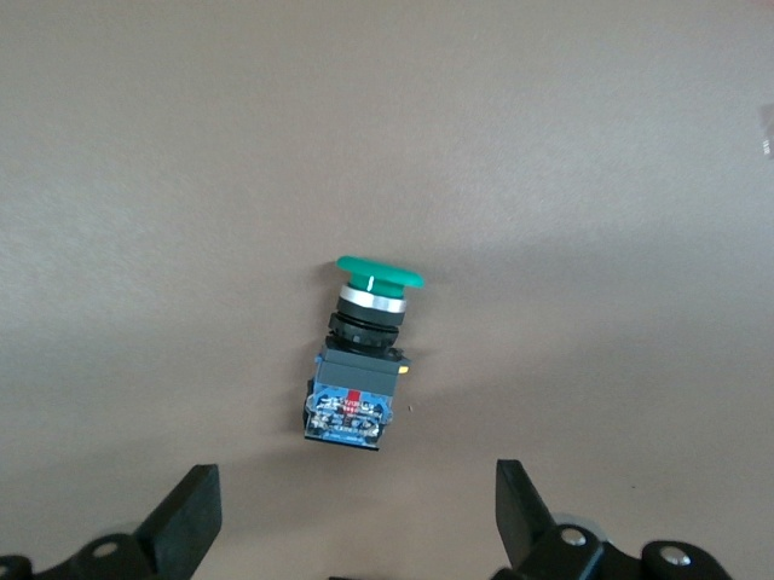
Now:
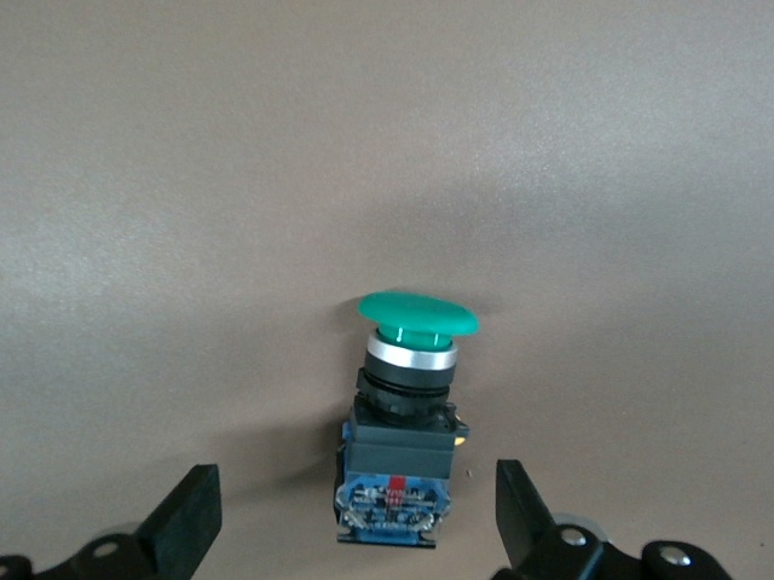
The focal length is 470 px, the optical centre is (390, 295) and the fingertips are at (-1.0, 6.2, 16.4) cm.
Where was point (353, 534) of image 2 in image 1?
[317, 434]
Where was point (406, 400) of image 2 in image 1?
[366, 332]
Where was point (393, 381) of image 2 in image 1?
[358, 317]
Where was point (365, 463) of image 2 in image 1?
[331, 378]
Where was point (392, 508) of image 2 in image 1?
[348, 415]
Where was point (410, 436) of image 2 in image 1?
[367, 361]
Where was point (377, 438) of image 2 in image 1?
[342, 360]
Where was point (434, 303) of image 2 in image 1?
[394, 267]
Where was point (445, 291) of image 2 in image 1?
[402, 263]
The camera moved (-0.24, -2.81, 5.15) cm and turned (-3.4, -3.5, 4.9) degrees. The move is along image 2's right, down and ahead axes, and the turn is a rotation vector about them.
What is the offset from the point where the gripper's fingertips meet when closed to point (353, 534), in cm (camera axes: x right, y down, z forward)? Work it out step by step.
Same point in image 1: (317, 434)
Lens distortion: small
With the camera's turn undone = (317, 434) rotated by (3.4, 3.5, -4.9) degrees = (358, 408)
Disparity in y = 408 - 534 = -126 px
Pixels from centre = 408 - 295 = 113 px
Depth = (focal length * move down - pixels from centre * move ahead) / disparity = (470 * (-2.81) - 113 * 5.15) / (-126) = (-1320.7 - 581.95) / (-126) = -1902.65 / (-126) = 15.1 cm
Right of the camera = (x - centre x) * depth / focal length = (353 - 390) * 15.1 / 470 = -1.2 cm
Down from the camera = (y - centre y) * depth / focal length = (534 - 295) * 15.1 / 470 = 7.7 cm
Offset = (right, down, depth) - fingertips = (-1.2, 7.7, 15.1) - (-1.0, 6.2, 16.4) = (-0.2, 1.5, -1.3) cm
Would closing now pinch that exact spot? maybe
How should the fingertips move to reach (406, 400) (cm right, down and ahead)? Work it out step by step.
Same point in image 1: (366, 332)
Lens distortion: small
With the camera's turn undone = (366, 332) rotated by (3.4, 3.5, -4.9) degrees = (397, 305)
Disparity in y = 305 - 400 = -95 px
Pixels from centre = 305 - 295 = 10 px
Depth = (focal length * move down - pixels from centre * move ahead) / disparity = (470 * (-2.81) - 10 * 5.15) / (-95) = (-1320.7 - 51.5) / (-95) = -1372.2 / (-95) = 14.4 cm
Right of the camera = (x - centre x) * depth / focal length = (406 - 390) * 14.4 / 470 = 0.5 cm
Down from the camera = (y - centre y) * depth / focal length = (400 - 295) * 14.4 / 470 = 3.2 cm
Offset = (right, down, depth) - fingertips = (0.5, 3.2, 14.4) - (-1.0, 6.2, 16.4) = (1.5, -3.0, -2.0) cm
Would closing now pinch that exact spot? no
